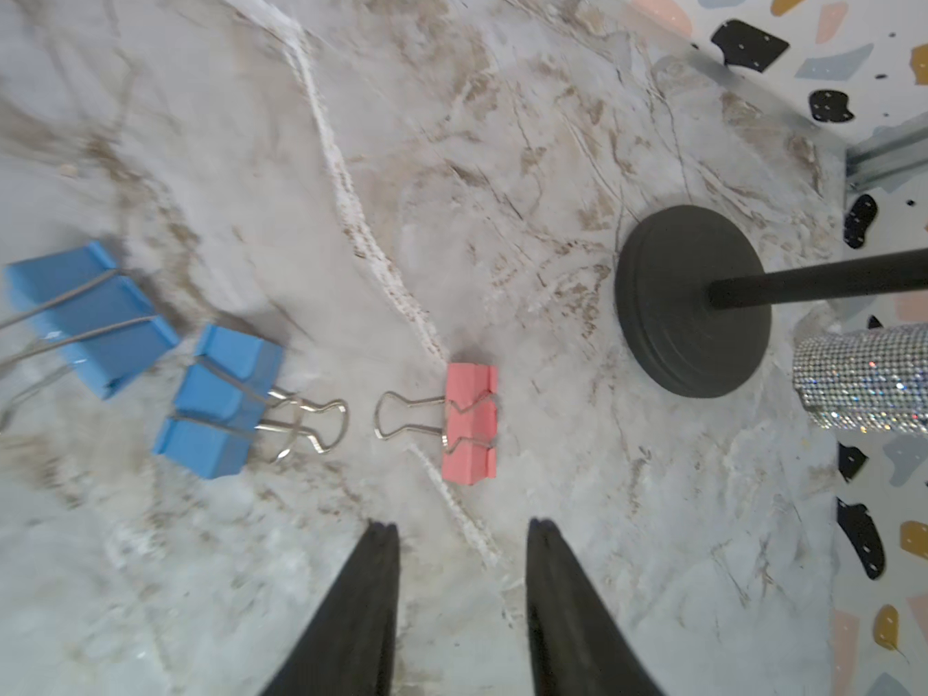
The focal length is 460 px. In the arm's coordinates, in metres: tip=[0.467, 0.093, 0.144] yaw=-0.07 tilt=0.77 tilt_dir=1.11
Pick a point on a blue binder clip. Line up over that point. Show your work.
Blue binder clip: pixel (228, 391)
Spot straight below the gripper: (370, 464)
Error right in the picture: about -0.059 m
Error up in the picture: about 0.030 m
Picture right, in the arm's axes = (cos(yaw), sin(yaw)) = (cos(-0.07), sin(-0.07)) = (0.998, -0.070)
Picture up, in the arm's axes = (-sin(yaw), cos(yaw)) = (0.070, 0.998)
Move = error right * picture right + error up * picture up = -0.059 * (0.998, -0.070) + 0.030 * (0.070, 0.998) = (-0.057, 0.034) m
New position = tip + move = (0.467, 0.093) + (-0.057, 0.034) = (0.410, 0.127) m
Distance to move = sqrt((-0.057)^2 + 0.034^2) = 0.066 m
Lined up before moving (within 0.02 m)? 0.066 >= 0.02, so no
